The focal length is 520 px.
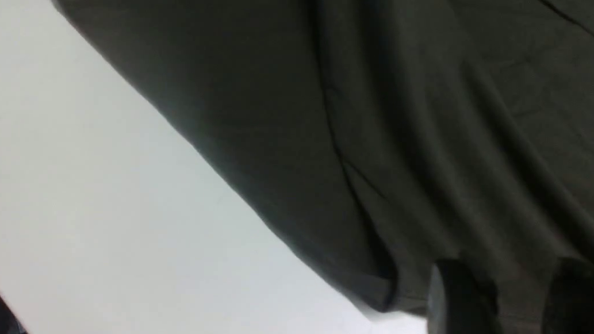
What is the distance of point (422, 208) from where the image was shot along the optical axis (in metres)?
0.38

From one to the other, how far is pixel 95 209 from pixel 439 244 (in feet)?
0.81

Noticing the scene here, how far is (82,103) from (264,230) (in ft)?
0.60

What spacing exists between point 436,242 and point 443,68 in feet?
0.51

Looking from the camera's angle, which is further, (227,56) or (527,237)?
(227,56)

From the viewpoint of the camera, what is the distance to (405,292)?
0.35 metres

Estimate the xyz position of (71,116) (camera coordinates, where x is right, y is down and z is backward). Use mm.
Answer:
(-177, -39, -418)

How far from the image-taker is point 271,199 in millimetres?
388

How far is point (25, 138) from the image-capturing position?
409 mm

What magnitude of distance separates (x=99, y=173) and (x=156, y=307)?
11.2 centimetres

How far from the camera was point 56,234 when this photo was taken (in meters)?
0.38

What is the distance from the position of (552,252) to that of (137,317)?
29.1 centimetres

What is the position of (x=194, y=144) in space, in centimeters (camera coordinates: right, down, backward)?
(-8.0, -1.8, -40.7)

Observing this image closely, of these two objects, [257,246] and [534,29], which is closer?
[257,246]

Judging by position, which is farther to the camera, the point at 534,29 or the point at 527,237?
the point at 534,29

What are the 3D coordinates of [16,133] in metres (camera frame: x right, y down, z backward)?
(-0.215, -0.026, -0.411)

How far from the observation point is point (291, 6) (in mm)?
464

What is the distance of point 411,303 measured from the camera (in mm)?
352

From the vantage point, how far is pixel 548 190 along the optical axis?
1.275ft

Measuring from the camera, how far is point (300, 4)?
0.47 metres

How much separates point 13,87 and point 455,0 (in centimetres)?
38.3
